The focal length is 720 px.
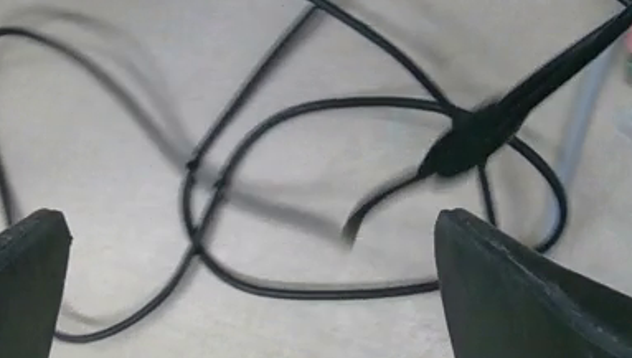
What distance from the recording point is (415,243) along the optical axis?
0.820 ft

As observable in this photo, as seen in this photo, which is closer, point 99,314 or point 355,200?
point 355,200

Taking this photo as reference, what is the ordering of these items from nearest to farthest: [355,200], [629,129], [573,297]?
[573,297], [629,129], [355,200]

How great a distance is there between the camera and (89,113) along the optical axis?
0.888ft

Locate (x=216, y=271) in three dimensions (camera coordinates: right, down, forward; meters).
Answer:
(-0.037, 0.034, 0.268)

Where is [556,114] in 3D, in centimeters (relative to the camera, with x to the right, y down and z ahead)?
(7.6, -2.1, 23.3)

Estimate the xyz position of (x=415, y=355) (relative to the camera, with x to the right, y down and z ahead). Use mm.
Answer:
(34, 61, 256)

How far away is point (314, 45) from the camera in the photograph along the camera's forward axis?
24.7cm

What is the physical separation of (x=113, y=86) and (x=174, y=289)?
81mm

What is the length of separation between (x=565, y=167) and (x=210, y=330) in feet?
0.46

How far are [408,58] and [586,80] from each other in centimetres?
5.5

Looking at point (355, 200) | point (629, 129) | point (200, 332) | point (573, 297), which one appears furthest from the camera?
point (200, 332)

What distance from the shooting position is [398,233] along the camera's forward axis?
0.823 ft

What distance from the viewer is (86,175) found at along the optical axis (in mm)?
275

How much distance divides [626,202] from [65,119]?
0.20m

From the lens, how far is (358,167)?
25.0 cm

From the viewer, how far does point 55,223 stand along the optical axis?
13.5 cm

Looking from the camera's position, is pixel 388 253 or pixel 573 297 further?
pixel 388 253

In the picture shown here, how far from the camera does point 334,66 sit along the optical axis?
0.25 meters

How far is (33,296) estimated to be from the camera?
0.12m

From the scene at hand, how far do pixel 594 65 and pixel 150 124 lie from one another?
154 mm

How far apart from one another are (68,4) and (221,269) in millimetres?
117

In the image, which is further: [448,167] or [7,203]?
[7,203]
